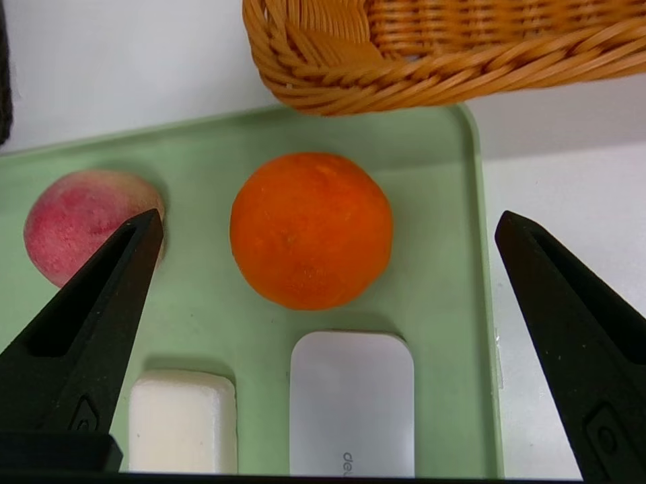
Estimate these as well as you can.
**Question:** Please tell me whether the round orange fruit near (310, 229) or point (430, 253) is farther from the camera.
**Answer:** point (430, 253)

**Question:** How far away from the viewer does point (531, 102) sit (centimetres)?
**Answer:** 23.4 centimetres

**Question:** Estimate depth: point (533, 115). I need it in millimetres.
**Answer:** 234 millimetres

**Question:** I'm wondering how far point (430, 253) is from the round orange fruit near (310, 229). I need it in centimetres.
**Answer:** 9.1 centimetres

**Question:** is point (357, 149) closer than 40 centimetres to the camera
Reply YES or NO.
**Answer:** YES

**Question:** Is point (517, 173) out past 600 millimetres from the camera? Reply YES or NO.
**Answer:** NO

